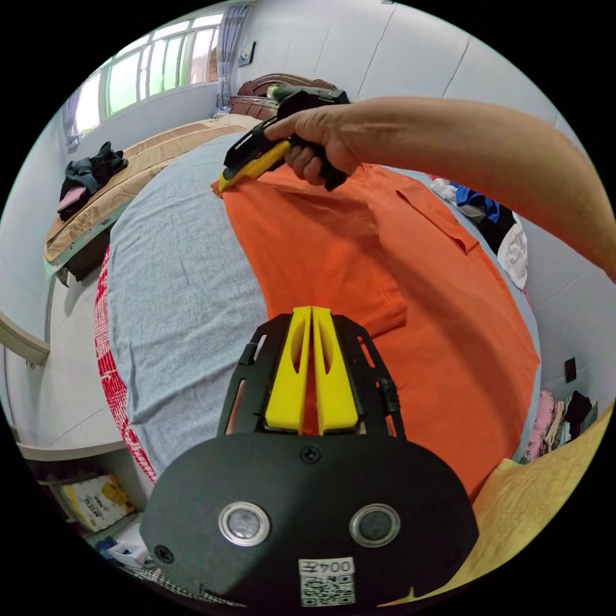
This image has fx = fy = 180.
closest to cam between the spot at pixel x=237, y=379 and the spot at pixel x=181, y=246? The spot at pixel x=237, y=379
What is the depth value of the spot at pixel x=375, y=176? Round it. 39 cm
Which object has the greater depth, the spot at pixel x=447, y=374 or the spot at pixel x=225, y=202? The spot at pixel x=225, y=202
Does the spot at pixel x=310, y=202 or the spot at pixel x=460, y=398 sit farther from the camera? The spot at pixel x=310, y=202
